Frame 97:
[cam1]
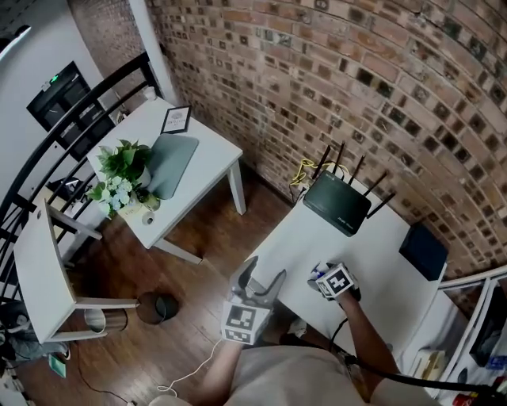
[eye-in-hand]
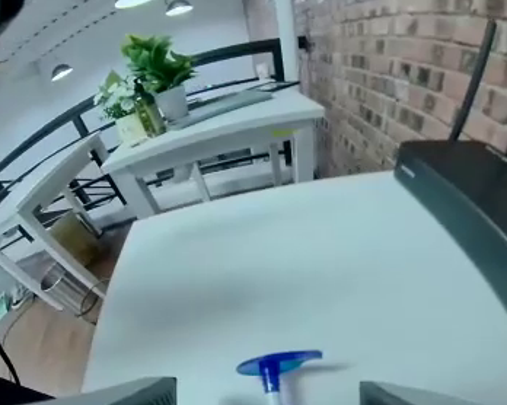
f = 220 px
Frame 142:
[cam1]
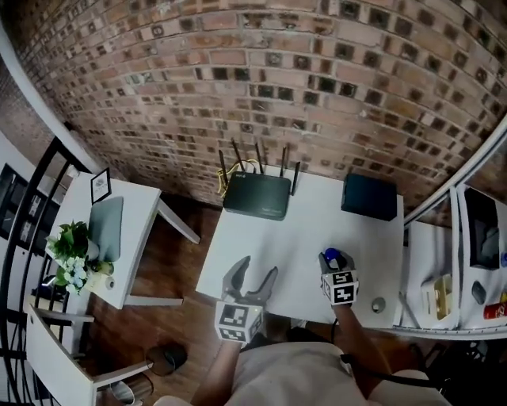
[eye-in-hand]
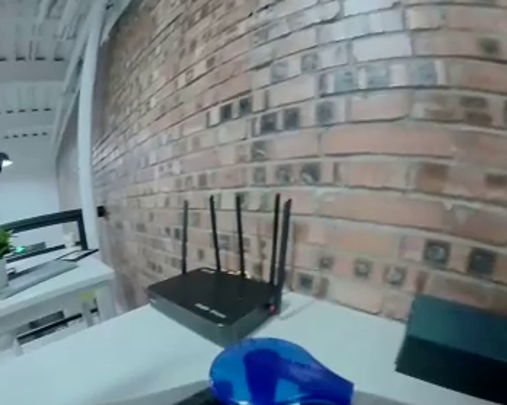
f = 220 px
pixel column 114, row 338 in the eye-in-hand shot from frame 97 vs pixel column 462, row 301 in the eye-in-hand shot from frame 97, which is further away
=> Pixel column 114, row 338 in the eye-in-hand shot from frame 97.
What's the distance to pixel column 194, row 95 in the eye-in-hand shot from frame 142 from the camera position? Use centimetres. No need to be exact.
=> 71 cm.
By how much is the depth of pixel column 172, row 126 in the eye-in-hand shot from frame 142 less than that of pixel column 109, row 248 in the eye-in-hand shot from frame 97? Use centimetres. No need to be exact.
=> 87 cm.
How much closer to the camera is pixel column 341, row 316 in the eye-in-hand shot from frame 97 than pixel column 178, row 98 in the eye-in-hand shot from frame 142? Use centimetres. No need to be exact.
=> 65 cm.
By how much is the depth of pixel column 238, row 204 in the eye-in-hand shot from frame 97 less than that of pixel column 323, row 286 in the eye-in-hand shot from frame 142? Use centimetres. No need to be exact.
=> 17 cm.
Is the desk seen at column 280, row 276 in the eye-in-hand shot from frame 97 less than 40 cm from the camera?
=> Yes.
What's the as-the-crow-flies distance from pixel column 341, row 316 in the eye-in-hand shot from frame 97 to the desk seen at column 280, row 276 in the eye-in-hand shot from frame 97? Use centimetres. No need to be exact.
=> 6 cm.
